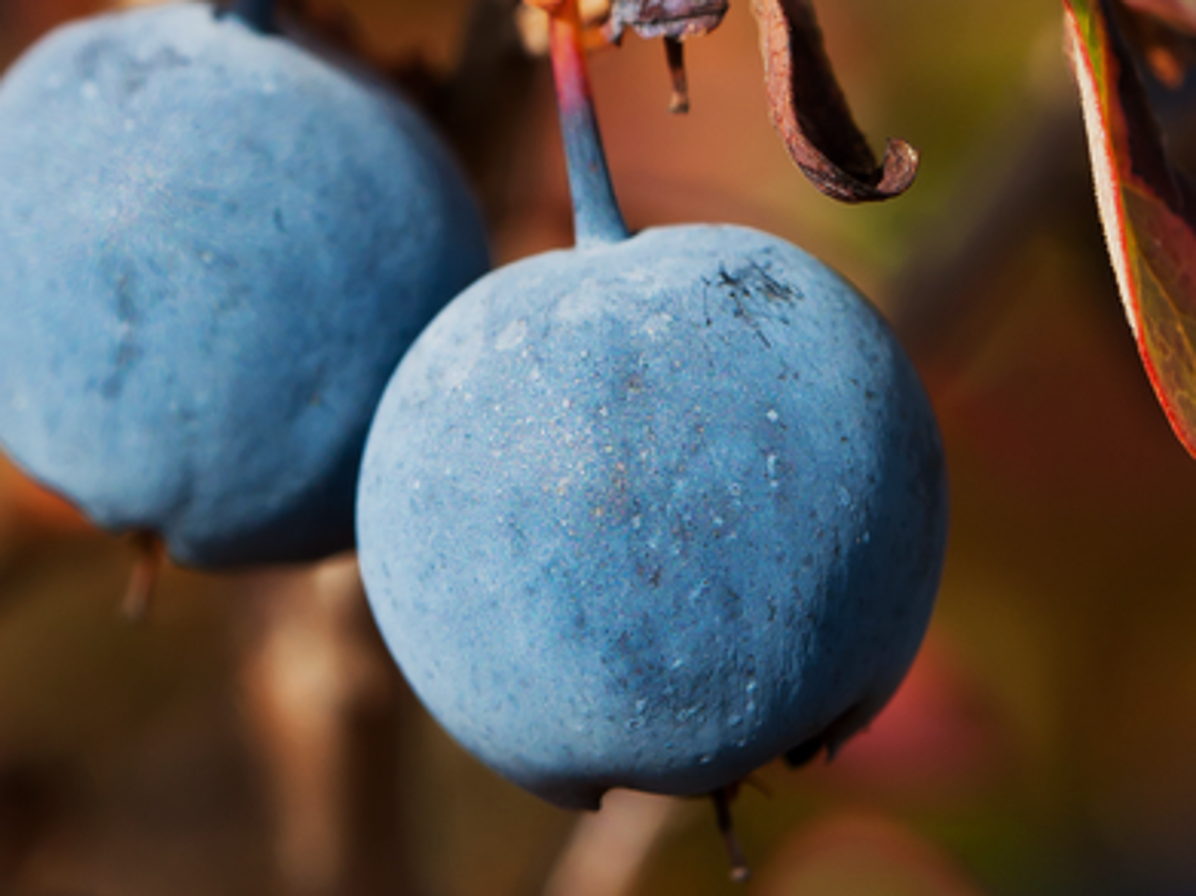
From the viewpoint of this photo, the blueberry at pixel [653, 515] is 4.2cm away.
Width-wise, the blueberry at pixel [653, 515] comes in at 1.0cm.
